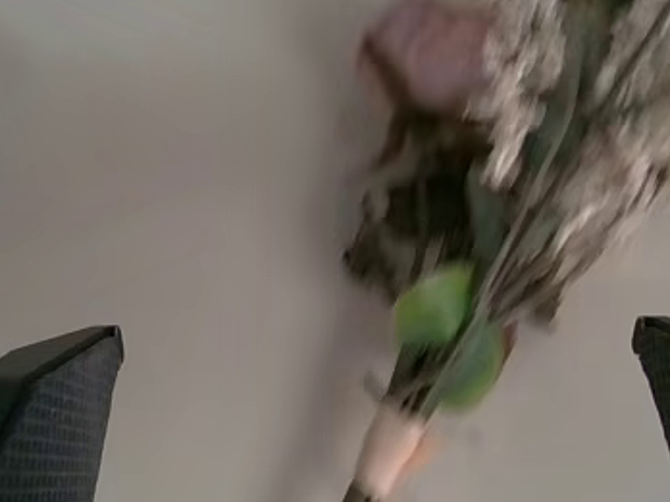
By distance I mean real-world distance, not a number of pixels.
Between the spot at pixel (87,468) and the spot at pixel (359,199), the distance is 17.3 centimeters.
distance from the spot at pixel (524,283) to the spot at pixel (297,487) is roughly 8.4 centimeters
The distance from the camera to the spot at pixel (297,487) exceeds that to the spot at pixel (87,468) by 11.7 centimeters.
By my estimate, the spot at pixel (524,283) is 20.5 centimeters from the camera.
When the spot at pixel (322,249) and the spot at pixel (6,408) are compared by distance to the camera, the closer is the spot at pixel (6,408).
